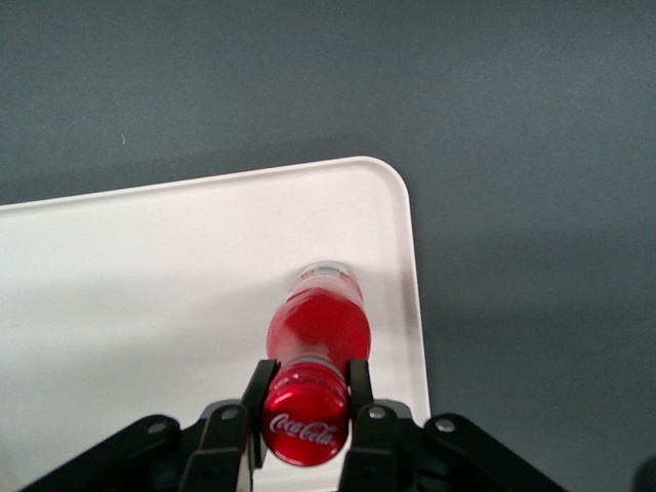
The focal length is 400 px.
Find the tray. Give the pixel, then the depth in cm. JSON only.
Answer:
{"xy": [155, 278], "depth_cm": 30.1}

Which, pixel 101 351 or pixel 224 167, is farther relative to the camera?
pixel 101 351

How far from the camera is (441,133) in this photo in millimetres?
286

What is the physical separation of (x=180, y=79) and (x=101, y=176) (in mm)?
93

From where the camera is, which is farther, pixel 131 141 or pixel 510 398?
pixel 510 398

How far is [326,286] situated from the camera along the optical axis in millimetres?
198

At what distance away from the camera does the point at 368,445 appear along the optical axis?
9.3cm

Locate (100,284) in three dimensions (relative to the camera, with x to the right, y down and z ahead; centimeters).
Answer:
(-17.8, 2.9, 30.1)

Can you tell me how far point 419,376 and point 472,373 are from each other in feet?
0.14

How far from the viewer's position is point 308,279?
23.5 cm

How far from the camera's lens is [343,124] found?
0.28m

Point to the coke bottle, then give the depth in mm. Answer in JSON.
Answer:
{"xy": [315, 361], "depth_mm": 127}

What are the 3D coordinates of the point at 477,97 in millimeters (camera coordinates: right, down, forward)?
(104, -107, 282)

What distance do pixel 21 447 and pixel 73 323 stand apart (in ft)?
0.39

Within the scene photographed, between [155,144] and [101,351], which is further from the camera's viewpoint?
[101,351]

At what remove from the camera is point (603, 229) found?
29.8cm

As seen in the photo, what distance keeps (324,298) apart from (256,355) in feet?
0.52

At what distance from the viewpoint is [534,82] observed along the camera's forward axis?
28.1cm

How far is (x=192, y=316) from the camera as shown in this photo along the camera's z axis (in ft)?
1.00
